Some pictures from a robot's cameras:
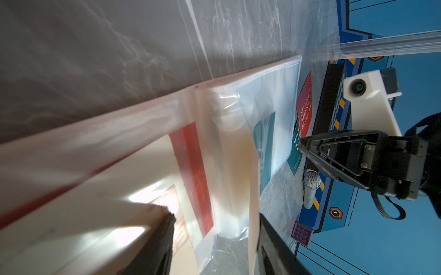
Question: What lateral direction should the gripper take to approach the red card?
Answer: right

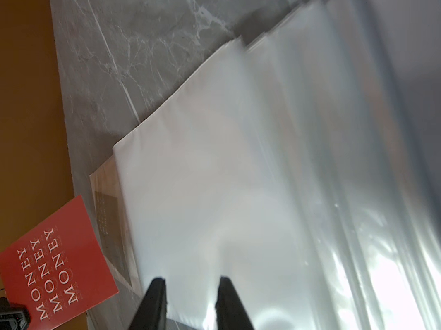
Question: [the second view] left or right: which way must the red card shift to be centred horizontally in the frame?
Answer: right

